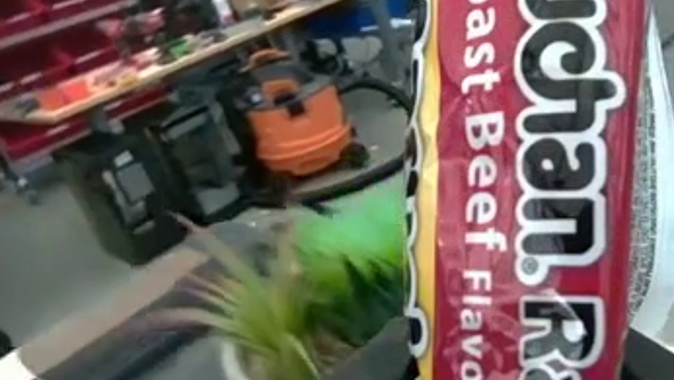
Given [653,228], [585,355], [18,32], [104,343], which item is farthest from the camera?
[18,32]

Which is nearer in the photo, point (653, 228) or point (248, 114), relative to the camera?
point (653, 228)

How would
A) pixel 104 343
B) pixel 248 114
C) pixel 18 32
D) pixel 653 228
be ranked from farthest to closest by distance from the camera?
pixel 18 32, pixel 248 114, pixel 104 343, pixel 653 228

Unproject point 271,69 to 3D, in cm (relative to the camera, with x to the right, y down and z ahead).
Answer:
(-28.5, -55.4, 303.7)

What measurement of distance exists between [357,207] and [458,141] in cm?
26.4

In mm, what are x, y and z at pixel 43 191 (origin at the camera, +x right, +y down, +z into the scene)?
(-1740, 23, 4090)

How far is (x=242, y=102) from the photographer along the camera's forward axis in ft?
9.96

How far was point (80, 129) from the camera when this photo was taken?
3.01 metres

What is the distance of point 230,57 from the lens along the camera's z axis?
3.18 m

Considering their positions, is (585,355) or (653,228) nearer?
(585,355)

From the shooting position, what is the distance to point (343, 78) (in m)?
3.53

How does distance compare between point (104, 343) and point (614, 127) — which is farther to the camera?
point (104, 343)

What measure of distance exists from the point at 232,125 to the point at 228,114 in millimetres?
57

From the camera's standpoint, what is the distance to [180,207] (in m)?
2.88

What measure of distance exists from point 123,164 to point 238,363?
8.306ft

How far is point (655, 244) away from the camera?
0.10 metres

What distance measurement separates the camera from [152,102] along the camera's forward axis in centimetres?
302.4

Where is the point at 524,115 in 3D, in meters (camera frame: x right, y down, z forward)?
(0.022, -0.009, 0.071)

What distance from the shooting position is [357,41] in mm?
3929

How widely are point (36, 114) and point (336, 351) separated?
2784mm

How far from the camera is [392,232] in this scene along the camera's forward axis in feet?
0.95

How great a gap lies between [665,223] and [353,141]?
3.04 m

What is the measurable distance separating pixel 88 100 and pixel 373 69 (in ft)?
5.41
